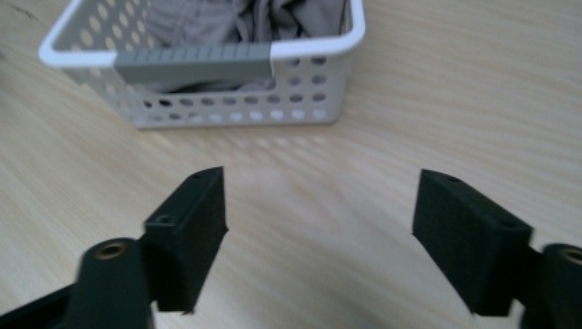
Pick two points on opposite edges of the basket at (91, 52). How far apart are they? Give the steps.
True size ≈ 15.9 cm
Edges: (44, 64), (350, 64)
Size in the image = 350 - 44 = 306 px
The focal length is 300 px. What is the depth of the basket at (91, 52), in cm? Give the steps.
Distance = focal length · true size / size in the image = 300 · 15.9 / 306 = 15.6 cm
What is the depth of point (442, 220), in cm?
8.5
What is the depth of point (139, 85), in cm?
17.9
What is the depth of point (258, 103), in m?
0.192
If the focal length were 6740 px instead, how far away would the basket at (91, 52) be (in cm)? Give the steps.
Distance = focal length · true size / size in the image = 6740 · 15.9 / 306 = 350.2 cm
